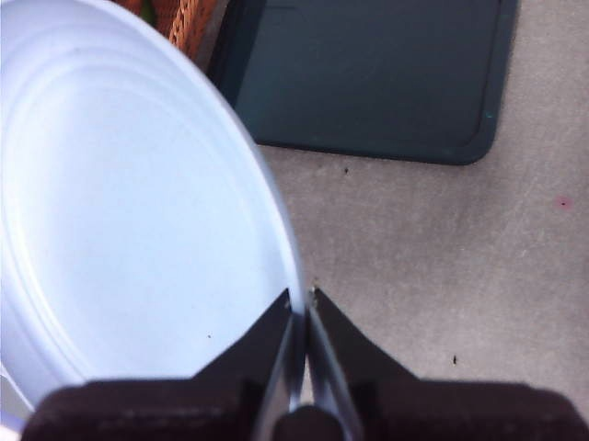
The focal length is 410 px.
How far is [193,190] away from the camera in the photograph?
0.15 metres

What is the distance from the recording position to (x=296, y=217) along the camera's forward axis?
353mm

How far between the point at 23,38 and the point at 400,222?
259 millimetres

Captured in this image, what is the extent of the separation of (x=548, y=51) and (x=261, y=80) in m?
0.24

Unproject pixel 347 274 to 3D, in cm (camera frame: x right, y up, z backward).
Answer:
(3.6, -4.4, -32.8)

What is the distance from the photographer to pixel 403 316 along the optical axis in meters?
0.31

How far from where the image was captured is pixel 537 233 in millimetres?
293

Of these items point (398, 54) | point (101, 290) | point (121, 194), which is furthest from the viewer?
point (398, 54)

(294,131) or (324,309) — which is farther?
(294,131)

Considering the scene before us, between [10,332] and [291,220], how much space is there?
8.34 inches

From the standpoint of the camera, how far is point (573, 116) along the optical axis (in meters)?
0.30

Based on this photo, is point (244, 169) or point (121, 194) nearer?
point (244, 169)

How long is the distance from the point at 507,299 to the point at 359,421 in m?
0.26

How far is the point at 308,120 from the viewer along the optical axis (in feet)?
1.21

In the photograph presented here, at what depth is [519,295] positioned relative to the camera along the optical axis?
11.33 inches

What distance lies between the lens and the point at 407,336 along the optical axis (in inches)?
11.96

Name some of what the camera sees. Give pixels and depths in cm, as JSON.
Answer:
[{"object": "flat black tray", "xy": [368, 73], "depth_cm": 36.1}, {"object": "blue plate", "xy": [120, 211], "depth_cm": 16.7}]

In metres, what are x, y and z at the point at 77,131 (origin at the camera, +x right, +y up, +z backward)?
(-0.088, 0.034, -0.163)
